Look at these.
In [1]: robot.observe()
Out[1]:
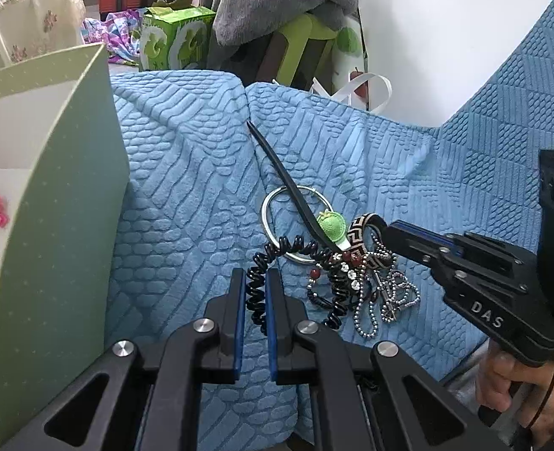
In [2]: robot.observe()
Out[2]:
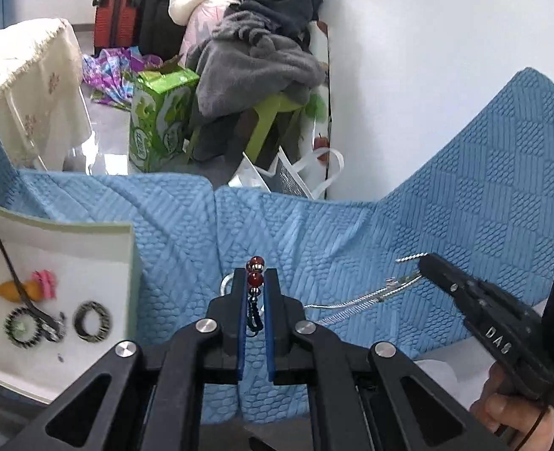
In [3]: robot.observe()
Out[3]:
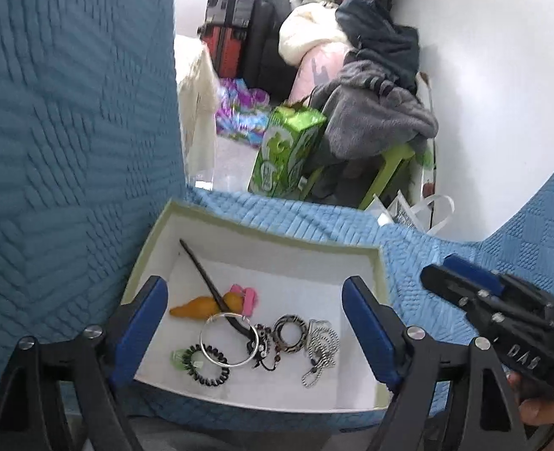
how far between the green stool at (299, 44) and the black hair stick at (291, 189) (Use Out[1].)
47.6 cm
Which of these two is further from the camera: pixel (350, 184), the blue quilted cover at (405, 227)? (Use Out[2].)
Pixel (350, 184)
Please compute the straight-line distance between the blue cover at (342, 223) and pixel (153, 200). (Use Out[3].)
30.7 cm
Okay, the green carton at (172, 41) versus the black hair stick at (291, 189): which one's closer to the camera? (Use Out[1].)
The black hair stick
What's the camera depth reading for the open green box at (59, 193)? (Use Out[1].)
6.6 cm
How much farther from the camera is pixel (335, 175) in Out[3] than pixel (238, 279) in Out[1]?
84.5 cm
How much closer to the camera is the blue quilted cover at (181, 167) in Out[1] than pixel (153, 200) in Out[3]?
7.1 cm
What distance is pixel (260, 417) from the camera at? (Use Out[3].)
23.5 cm
